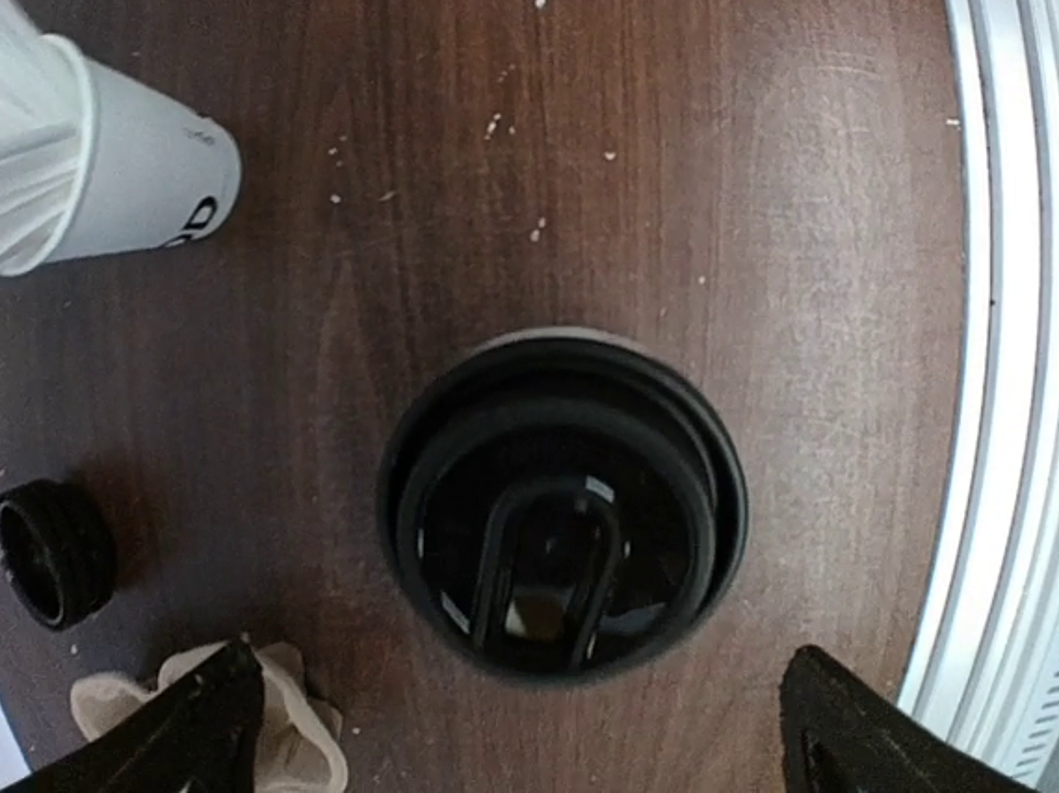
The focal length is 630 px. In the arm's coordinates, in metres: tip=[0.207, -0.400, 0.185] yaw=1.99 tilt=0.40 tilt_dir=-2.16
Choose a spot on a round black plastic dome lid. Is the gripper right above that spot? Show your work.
Round black plastic dome lid: at (563, 496)
Where the gripper would land: (564, 585)
Gap right in the image ≈ 0.000 m
Gap up in the image ≈ 0.022 m
Image right, in the arm's axes = (cos(yaw), sin(yaw)) = (cos(1.99), sin(1.99)) = (-0.407, 0.913)
Image up, in the arm's axes = (-sin(yaw), cos(yaw)) = (-0.913, -0.407)
Move = gap right * image right + gap up * image up = 0.000 * (-0.407, 0.913) + 0.022 * (-0.913, -0.407) = (-0.020, -0.009) m
New position = tip + move = (0.207, -0.400) + (-0.020, -0.009) = (0.187, -0.409) m
Length of the move = sqrt((-0.020)^2 + (-0.009)^2) = 0.022 m
Lined up (within 0.02 m)? 0.022 >= 0.02, so no
